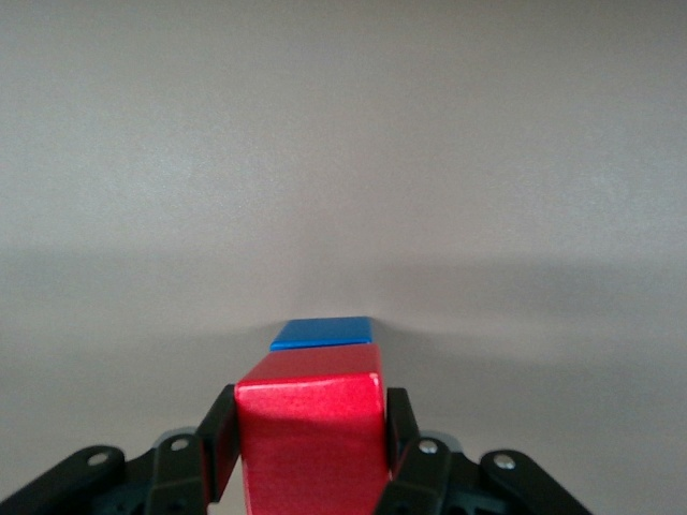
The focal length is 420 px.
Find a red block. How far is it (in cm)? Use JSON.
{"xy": [311, 402], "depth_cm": 14.2}
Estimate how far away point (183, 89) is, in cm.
23.2
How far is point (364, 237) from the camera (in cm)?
23.5
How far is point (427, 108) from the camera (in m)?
0.227
